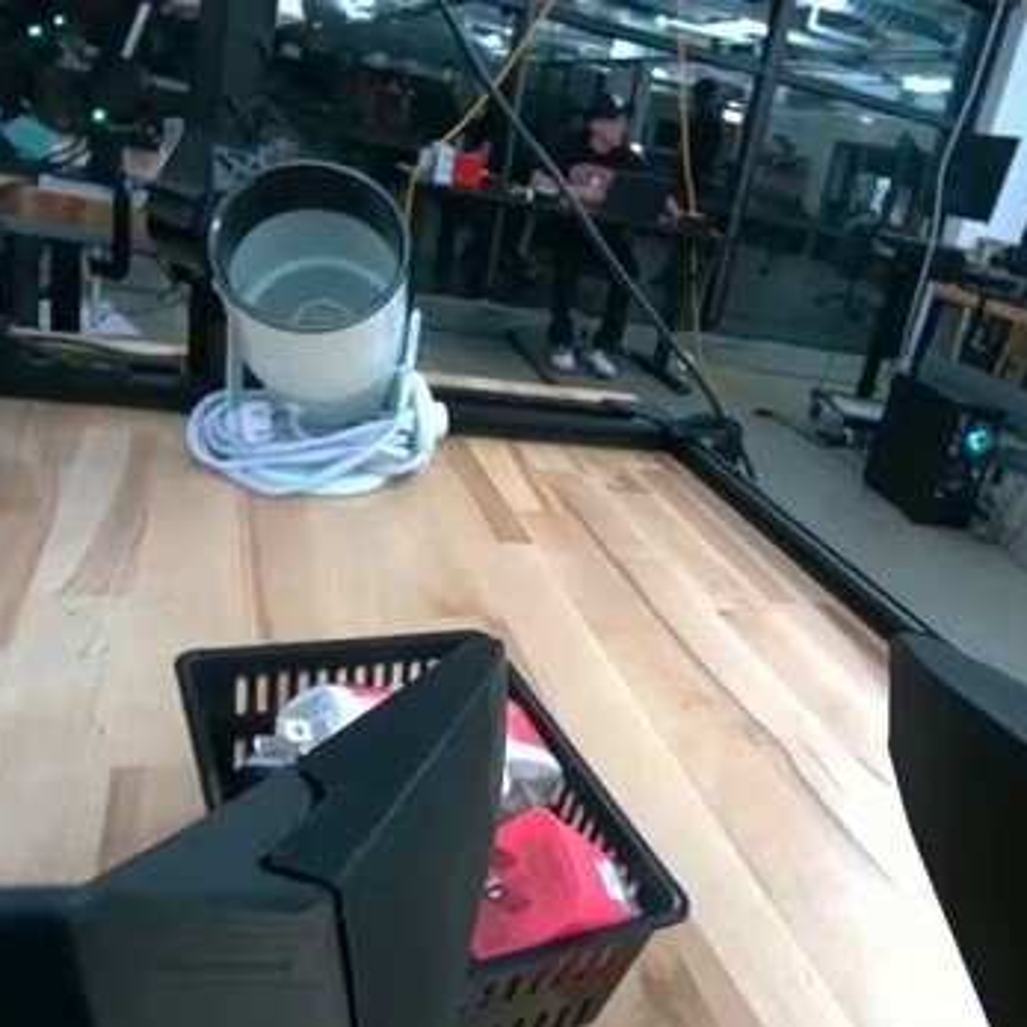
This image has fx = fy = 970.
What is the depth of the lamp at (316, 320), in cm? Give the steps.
True size ≈ 19.9 cm
Opposite edges: (316, 164), (316, 492)
Size in pixels = 492 − 164 = 328 px
Depth = focal length × true size ÷ size in pixels = 970 × 19.9 ÷ 328 = 58.9 cm
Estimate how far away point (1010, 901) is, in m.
0.08
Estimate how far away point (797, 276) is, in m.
4.32
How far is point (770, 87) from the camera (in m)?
4.02
